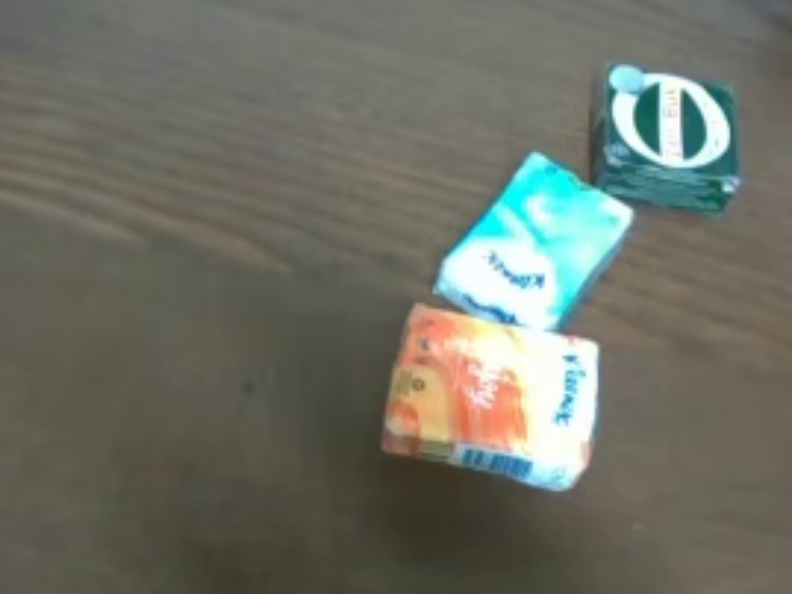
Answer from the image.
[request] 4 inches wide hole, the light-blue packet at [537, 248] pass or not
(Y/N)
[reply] Y
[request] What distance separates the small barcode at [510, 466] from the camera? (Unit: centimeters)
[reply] 34.7 centimeters
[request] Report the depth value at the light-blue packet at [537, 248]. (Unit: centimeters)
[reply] 37.8 centimeters
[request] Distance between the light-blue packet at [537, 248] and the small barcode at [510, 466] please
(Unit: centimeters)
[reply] 9.1 centimeters
